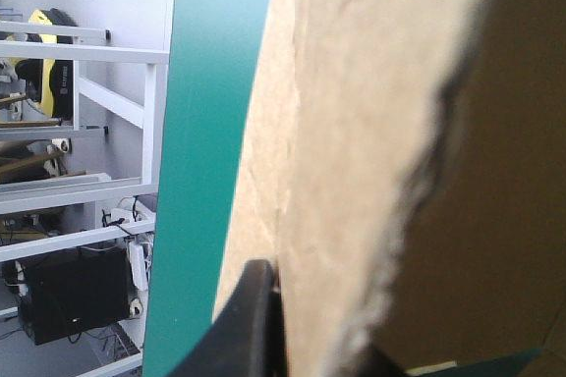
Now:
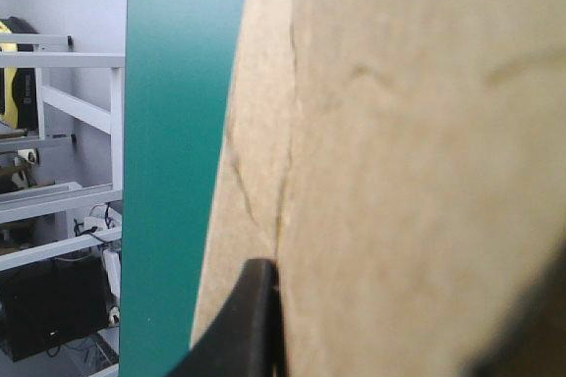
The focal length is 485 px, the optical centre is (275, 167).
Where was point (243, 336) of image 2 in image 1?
on the gripper
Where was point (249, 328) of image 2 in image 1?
on the gripper
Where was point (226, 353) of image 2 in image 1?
on the gripper
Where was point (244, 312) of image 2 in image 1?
on the gripper
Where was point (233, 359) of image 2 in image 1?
on the gripper
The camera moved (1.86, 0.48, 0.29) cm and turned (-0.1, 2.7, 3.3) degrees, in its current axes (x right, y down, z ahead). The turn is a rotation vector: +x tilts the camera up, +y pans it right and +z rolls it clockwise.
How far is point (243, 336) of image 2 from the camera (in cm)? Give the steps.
In image 1: it moves with the camera, so can't triangulate
Depth by eye ≈ 8.2 cm
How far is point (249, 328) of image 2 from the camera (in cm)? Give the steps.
In image 1: it moves with the camera, so can't triangulate
Depth by eye ≈ 8.4 cm
